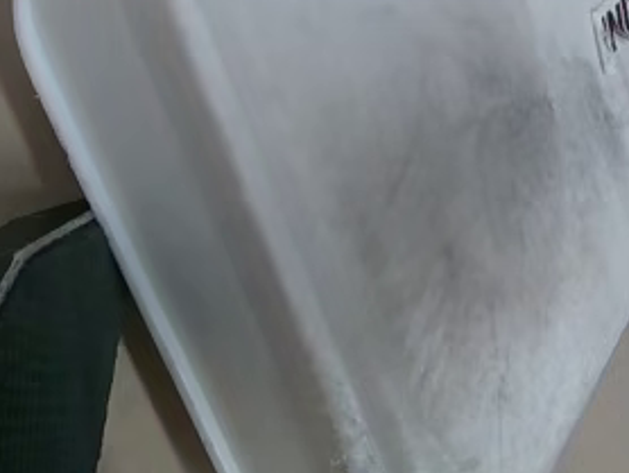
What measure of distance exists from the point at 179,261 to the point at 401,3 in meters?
0.035

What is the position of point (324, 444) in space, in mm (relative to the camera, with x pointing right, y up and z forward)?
(1, -19, 85)

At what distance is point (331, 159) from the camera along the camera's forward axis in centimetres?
8.1

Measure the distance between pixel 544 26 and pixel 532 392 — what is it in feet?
0.157

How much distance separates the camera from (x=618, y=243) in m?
0.130

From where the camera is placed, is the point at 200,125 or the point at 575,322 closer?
the point at 200,125

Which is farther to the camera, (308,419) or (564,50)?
(564,50)

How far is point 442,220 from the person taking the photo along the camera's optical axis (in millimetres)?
93

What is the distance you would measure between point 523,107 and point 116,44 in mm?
55

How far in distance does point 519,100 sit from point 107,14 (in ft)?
0.180

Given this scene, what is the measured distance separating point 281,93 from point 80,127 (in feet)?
0.064

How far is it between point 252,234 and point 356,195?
0.011m

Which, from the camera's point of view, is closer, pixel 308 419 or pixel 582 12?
pixel 308 419

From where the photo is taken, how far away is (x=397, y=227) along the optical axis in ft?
0.286

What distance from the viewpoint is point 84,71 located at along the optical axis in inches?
3.12

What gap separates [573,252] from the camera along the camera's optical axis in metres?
0.117

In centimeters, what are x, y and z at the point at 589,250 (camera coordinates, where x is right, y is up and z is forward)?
(3.8, -0.2, 12.1)

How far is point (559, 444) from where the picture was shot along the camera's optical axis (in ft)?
0.360

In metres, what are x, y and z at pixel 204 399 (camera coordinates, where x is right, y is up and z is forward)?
(-0.011, -0.017, 0.094)

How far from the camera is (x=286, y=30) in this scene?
3.07 inches

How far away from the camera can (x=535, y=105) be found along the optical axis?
0.112 meters
